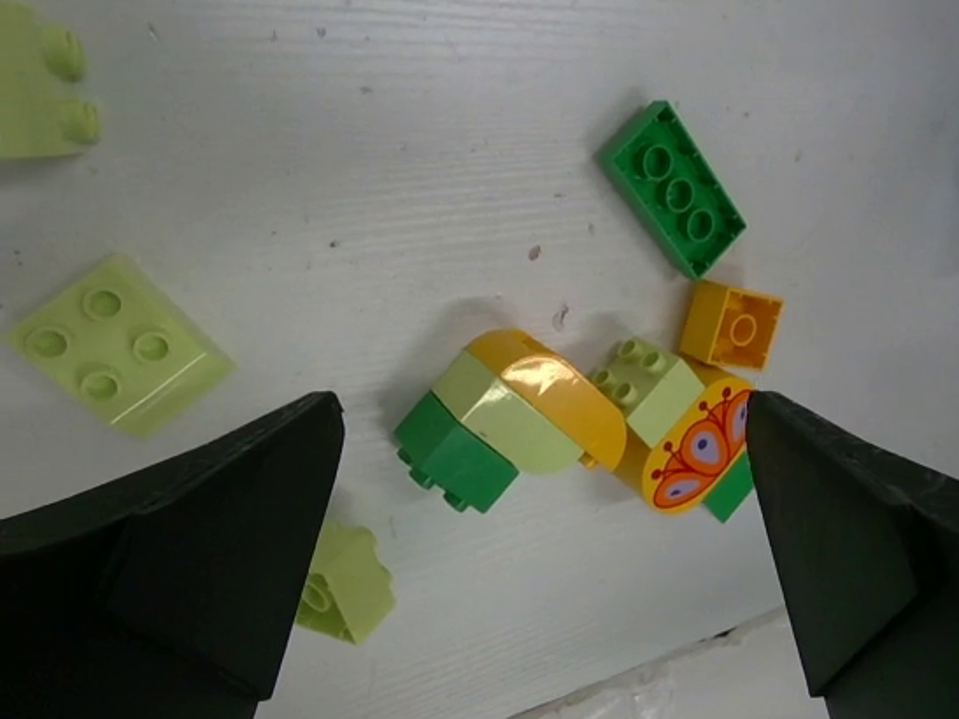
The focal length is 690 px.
- Of the two upright gridlines in a rule-of-thirds overlay, which one, right or left, is closer to the square green lego at (649,383)?
A. right
B. left
- A. right
- Which direction, right or left as seen in the image, should the pale yellow-green lego at (348,586) be nudged to get it farther from the square green lego at (649,383)?
A. left
B. right
- A. left
- Does a band rising from the image's bottom edge touch the square green lego at (649,383) before it touches the pale yellow-green lego at (348,586)?
A. no
B. yes
- A. no
